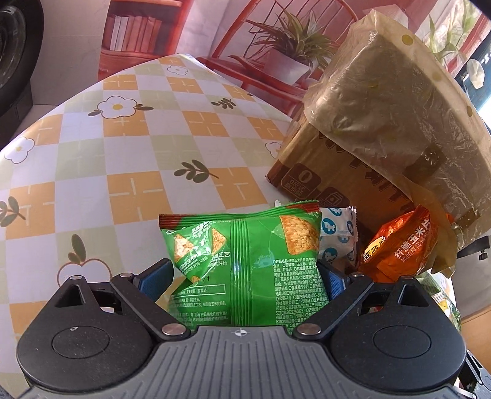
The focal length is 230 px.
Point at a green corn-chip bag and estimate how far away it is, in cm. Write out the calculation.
Position in the image: (249, 268)
Edge pixels: (186, 277), (316, 264)
Span in the image = √((316 - 186)² + (277 - 264)²) = 131 px
Actual span ≈ 7.1 cm
Distance = focal length · actual span / span in the image = 230 · 7.1 / 131 = 12.5 cm
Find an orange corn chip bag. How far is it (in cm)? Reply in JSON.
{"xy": [401, 247], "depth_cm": 16.7}
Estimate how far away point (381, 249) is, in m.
0.177
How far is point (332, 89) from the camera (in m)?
0.176
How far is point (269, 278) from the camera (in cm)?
11.5
